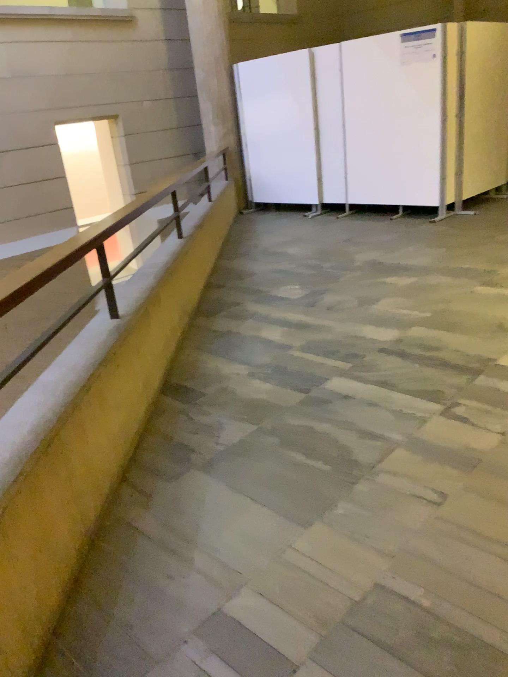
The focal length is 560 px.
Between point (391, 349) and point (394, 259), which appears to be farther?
point (394, 259)

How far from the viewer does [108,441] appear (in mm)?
2264

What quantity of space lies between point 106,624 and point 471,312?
9.33 ft

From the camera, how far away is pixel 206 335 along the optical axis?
3.75m

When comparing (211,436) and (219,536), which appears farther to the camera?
(211,436)

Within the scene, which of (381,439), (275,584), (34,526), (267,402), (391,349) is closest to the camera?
(34,526)

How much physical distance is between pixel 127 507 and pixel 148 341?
106 cm

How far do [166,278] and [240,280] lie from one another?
1.20 metres

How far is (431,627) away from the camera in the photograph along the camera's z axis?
154 cm

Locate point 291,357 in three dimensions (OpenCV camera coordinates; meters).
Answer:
(0.22, 0.15, 3.28)

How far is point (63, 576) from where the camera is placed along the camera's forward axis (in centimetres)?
178

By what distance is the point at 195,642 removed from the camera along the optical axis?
5.13 feet

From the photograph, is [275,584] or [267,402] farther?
[267,402]

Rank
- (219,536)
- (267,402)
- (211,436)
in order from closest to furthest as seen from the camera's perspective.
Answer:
(219,536)
(211,436)
(267,402)

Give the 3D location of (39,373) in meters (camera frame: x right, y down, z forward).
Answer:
(-0.81, 0.16, 2.15)

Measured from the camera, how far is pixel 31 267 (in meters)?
1.93

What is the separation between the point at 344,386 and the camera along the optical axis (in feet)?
9.41

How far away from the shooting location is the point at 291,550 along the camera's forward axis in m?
1.85

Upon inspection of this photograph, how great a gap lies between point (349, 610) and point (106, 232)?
73.1 inches

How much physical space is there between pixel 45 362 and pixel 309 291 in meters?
2.56

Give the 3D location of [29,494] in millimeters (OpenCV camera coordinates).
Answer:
(-635, 464, 1602)

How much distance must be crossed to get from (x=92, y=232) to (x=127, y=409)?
79 cm

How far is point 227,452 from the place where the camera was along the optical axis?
95.4 inches
